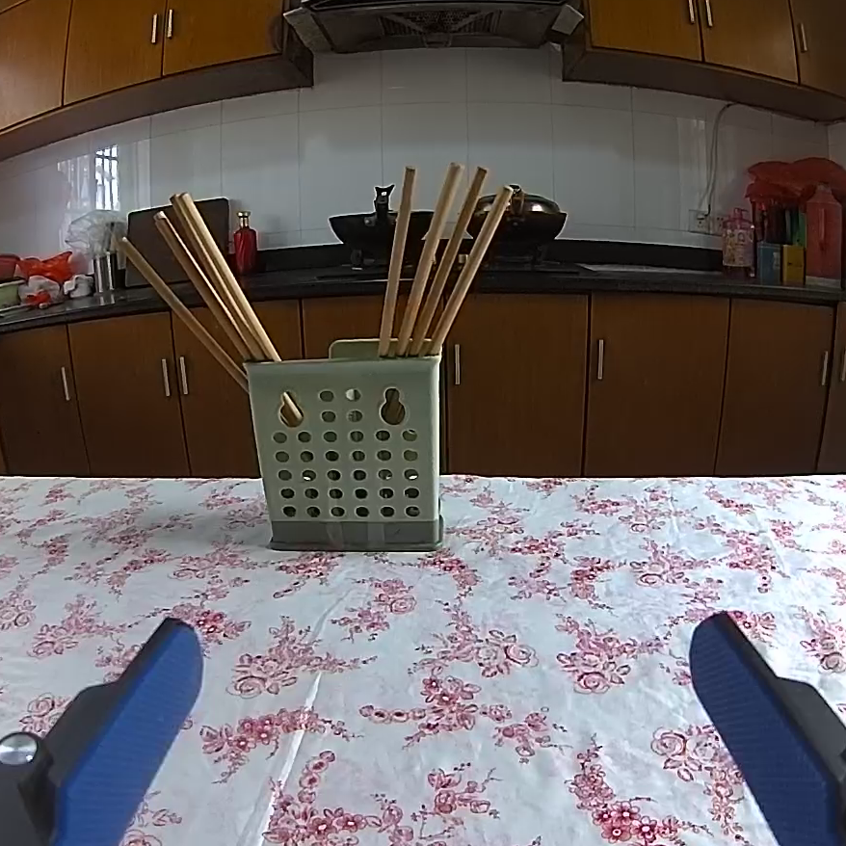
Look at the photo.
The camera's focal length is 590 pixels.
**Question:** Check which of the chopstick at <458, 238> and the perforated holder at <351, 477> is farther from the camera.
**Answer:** perforated holder

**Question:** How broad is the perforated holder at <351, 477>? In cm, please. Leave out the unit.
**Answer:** 12.5

